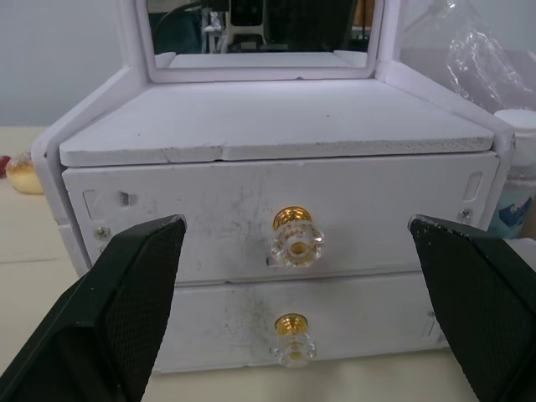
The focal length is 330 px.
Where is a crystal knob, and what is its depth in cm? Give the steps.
Position in the image: (298, 240)
Endpoints: (297, 207), (297, 266)
Span in pixels = 266 - 207 = 59 px
Physical span ≈ 2.3 cm
Depth = focal length × physical span / span in pixels = 330 × 2.3 / 59 = 12.9 cm
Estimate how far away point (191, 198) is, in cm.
12.1
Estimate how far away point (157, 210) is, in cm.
12.2
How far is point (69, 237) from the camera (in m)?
0.13
